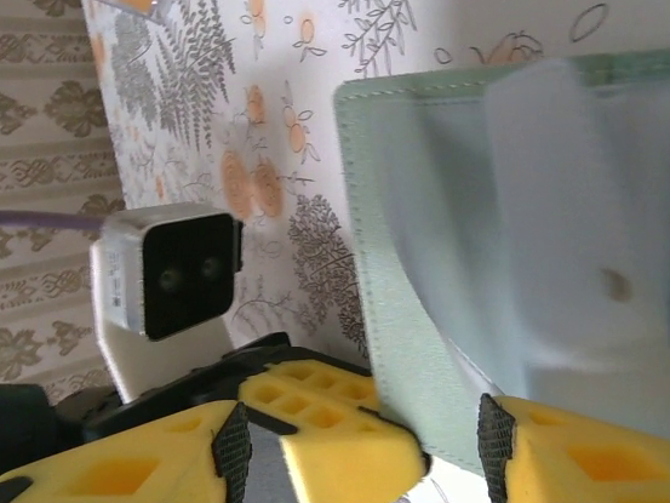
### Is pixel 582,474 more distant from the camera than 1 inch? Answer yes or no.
Yes

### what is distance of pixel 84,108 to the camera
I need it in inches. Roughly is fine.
24

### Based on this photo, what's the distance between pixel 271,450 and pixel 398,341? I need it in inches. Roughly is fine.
2

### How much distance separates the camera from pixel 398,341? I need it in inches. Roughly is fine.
5

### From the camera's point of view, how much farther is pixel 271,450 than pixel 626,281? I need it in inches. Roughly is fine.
2

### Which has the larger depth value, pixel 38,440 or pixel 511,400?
pixel 38,440

